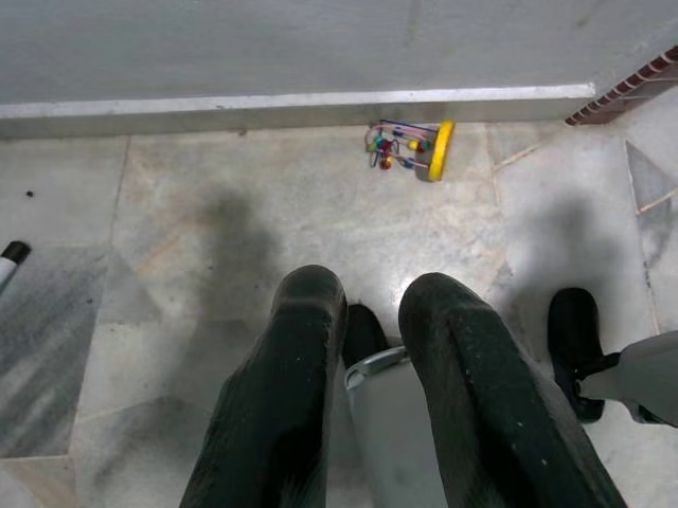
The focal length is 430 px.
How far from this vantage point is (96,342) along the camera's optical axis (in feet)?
2.151

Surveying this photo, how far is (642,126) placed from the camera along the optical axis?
66.0cm

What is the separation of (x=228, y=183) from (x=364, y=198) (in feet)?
0.693

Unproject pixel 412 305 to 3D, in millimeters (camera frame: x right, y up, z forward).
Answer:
(15, -11, 94)

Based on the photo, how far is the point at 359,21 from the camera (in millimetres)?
414

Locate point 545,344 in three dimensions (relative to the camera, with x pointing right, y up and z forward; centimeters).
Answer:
(30.7, -13.8, 64.7)

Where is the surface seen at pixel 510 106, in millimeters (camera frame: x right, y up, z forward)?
(237, 206, 604)

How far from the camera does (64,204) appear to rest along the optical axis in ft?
2.202

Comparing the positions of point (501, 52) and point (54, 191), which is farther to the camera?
point (54, 191)

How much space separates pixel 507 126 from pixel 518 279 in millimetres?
236

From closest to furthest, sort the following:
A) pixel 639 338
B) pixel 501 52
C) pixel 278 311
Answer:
pixel 278 311
pixel 501 52
pixel 639 338

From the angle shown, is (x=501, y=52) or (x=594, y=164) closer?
(x=501, y=52)

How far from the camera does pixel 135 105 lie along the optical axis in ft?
1.919

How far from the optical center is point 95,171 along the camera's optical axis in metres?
0.672

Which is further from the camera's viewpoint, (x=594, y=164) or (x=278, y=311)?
(x=594, y=164)

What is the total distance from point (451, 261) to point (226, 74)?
404mm

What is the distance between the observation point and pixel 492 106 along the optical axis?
602 millimetres

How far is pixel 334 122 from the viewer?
0.644m

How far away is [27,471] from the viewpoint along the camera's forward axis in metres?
0.647

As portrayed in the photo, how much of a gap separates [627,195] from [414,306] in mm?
713

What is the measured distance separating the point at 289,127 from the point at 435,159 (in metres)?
0.232

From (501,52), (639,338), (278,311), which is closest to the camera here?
(278,311)

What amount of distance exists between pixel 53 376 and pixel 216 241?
32.1cm
